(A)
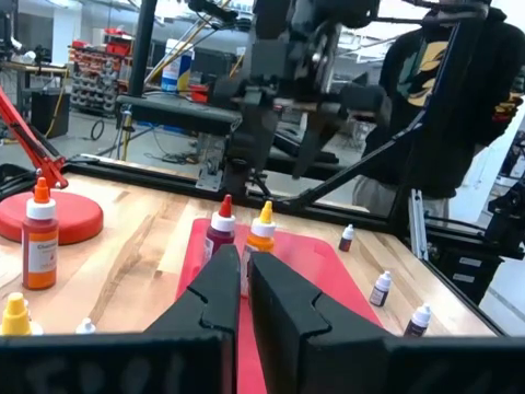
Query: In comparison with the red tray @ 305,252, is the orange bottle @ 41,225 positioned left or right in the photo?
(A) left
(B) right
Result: A
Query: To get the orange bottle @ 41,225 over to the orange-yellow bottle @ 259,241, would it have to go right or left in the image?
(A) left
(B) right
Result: B
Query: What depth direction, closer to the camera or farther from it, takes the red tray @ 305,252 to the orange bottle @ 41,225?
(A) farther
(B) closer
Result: B
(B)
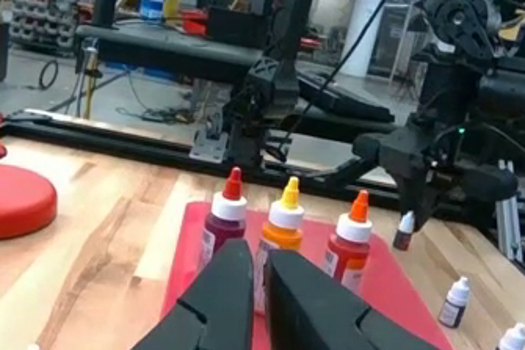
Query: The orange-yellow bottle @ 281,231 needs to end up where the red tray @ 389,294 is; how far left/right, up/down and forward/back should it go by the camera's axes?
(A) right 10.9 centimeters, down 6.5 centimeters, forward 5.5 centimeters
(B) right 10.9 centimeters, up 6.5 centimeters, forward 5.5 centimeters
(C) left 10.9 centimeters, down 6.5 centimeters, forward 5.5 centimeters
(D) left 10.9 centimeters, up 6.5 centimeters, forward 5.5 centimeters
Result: A
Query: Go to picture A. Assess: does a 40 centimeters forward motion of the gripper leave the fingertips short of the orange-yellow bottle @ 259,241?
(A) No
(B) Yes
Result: A
